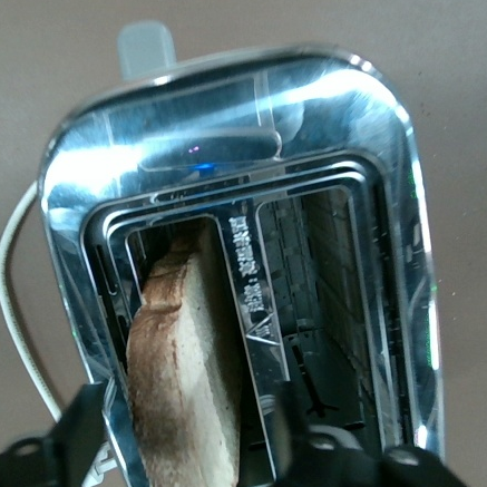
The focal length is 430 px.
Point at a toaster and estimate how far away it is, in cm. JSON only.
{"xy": [283, 147], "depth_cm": 15.7}
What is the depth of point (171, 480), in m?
0.141
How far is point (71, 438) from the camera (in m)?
0.124
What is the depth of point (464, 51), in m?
0.325
